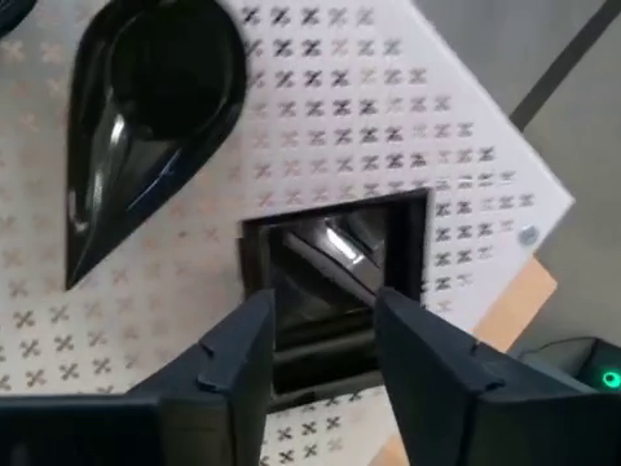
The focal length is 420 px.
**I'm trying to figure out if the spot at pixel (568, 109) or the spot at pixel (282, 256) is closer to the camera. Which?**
spot at pixel (282, 256)

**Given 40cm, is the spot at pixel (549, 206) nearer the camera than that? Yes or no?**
yes

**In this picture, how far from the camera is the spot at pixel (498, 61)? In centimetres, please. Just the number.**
130.9

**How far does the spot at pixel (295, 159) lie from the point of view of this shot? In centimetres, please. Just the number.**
16.5

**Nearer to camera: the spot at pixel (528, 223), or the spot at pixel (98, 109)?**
spot at pixel (98, 109)

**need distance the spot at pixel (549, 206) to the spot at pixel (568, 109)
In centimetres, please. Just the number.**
147.5

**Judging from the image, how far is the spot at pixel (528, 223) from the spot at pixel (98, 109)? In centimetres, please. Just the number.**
18.9

